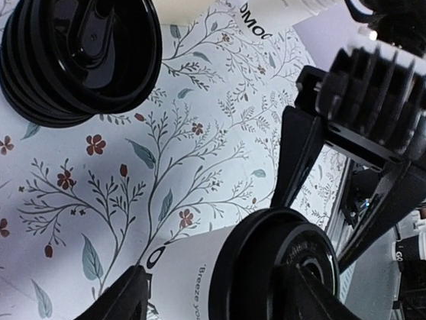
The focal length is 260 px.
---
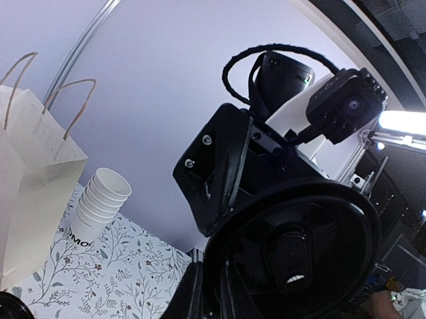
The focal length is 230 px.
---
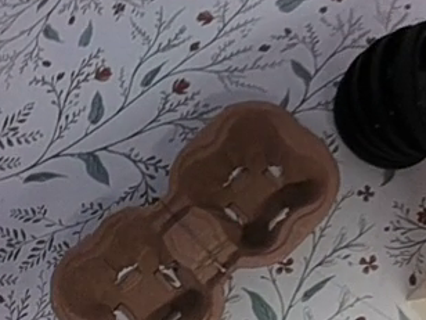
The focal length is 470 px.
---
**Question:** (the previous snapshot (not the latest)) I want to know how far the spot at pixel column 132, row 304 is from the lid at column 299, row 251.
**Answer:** About 46.4 cm.

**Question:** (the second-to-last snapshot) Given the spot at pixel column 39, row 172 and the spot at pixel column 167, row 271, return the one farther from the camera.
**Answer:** The spot at pixel column 167, row 271.

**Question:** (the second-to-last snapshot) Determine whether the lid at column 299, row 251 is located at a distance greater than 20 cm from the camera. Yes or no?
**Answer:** No.

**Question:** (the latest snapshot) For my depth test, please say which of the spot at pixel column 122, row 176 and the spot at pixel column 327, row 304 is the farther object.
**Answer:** The spot at pixel column 122, row 176.

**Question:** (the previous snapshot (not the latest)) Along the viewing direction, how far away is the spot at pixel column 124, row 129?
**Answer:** About 69.7 cm.

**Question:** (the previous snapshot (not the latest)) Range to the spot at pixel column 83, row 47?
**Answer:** About 62.7 cm.

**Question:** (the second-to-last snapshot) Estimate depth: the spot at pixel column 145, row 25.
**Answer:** About 63.7 cm.

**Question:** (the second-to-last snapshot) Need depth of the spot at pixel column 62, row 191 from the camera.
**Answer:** About 26.0 cm.

